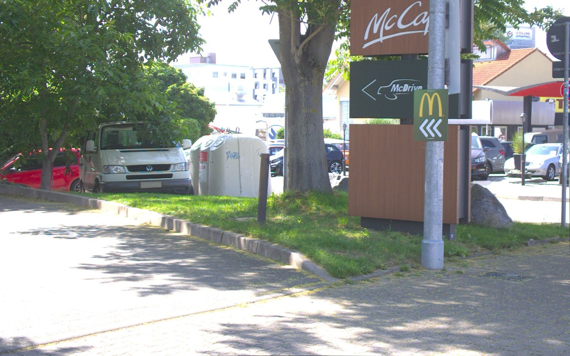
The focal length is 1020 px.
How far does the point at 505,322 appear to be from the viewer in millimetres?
7646

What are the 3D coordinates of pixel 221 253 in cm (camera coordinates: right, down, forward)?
(-65, 83, 1075)

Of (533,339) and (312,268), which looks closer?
(533,339)

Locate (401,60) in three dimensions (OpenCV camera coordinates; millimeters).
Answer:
(1535, -1471, 13165)

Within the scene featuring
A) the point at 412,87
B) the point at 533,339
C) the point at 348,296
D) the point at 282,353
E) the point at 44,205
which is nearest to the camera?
the point at 282,353

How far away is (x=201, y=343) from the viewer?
21.4ft

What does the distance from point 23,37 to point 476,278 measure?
12.8 meters

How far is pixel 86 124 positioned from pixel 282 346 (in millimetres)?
16016

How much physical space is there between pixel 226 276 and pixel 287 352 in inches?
112

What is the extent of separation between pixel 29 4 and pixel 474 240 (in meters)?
12.3

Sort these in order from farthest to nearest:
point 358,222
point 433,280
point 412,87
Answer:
point 358,222 > point 412,87 > point 433,280

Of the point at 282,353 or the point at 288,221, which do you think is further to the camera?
the point at 288,221

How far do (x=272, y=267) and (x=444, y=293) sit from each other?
1.89 m

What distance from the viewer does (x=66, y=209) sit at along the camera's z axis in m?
15.7

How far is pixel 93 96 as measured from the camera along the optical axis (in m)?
19.0

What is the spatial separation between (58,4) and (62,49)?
2993 millimetres

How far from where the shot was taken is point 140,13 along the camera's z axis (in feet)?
67.6

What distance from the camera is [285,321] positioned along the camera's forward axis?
24.2 feet

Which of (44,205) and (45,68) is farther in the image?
(45,68)

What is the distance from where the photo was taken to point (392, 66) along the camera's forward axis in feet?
38.2

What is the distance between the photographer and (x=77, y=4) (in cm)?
2130

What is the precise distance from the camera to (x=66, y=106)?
64.6 feet

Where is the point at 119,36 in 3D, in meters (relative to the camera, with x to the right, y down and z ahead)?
(-3.07, -2.57, 19.12)
